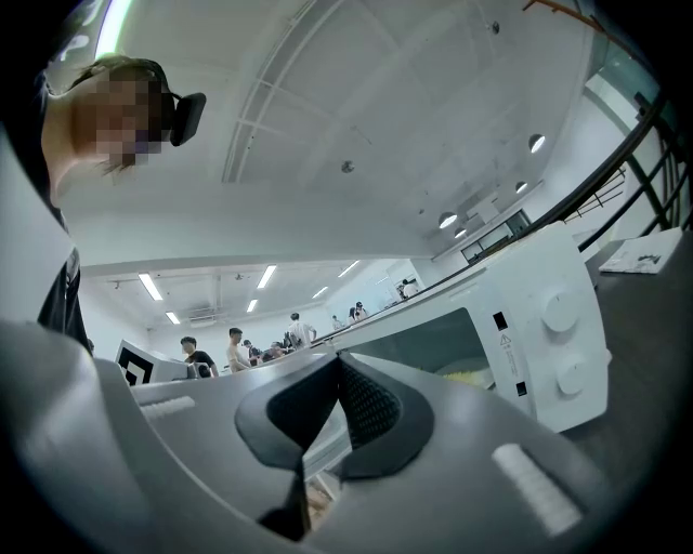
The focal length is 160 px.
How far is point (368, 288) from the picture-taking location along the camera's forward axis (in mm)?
5827

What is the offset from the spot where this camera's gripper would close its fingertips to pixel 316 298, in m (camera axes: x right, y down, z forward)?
(-0.951, 0.848, 5.883)

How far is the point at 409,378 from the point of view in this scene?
0.070 meters

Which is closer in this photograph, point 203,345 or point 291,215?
point 291,215

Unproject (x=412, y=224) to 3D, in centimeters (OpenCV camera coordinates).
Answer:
(214.4, -152.7, 472.0)

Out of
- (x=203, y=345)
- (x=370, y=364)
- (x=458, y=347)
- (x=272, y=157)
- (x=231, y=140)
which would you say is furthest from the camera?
(x=203, y=345)

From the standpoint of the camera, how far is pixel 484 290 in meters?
0.161

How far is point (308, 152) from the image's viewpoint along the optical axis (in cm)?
216.3

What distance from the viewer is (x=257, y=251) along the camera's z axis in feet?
6.061

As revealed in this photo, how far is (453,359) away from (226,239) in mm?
2182

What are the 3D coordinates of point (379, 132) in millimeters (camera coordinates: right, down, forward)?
(604, -2309, 2148)

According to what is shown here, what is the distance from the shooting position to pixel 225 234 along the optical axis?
1662 mm

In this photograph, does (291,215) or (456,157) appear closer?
(291,215)

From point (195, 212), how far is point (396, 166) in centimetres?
342.3

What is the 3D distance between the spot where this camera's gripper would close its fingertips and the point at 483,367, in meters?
0.357

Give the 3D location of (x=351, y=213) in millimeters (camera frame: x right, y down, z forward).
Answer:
(186, -1271, 3330)

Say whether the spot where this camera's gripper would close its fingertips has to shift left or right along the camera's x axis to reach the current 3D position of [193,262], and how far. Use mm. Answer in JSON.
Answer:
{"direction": "left", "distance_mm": 1588}

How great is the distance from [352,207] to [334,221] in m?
0.804

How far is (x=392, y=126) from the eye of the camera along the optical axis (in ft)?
6.793

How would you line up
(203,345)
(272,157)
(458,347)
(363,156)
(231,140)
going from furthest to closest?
1. (203,345)
2. (363,156)
3. (272,157)
4. (231,140)
5. (458,347)

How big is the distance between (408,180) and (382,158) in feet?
3.055

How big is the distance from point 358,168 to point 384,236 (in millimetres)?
1712

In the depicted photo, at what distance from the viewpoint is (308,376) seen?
0.075 m

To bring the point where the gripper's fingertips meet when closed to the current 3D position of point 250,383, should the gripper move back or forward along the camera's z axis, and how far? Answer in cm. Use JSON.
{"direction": "back", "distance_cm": 4.7}

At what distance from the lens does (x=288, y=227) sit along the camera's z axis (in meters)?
2.262

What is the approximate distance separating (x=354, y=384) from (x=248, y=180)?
9.697 feet

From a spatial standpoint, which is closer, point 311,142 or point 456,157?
point 311,142
